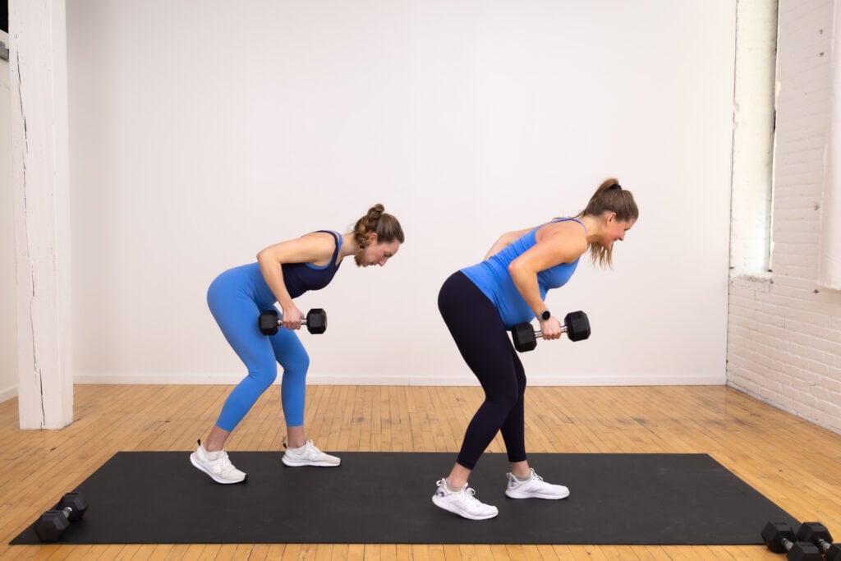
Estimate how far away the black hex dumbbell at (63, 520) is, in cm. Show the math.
Edges: (81, 496), (38, 539)
Actual size ≈ 19.2 cm
Size in the image = √((81 − 38)² + (539 − 496)²) = 61 px
Focal length ≈ 760 px
Depth = focal length × actual size / size in the image = 760 × 19.2 / 61 = 239.2 cm
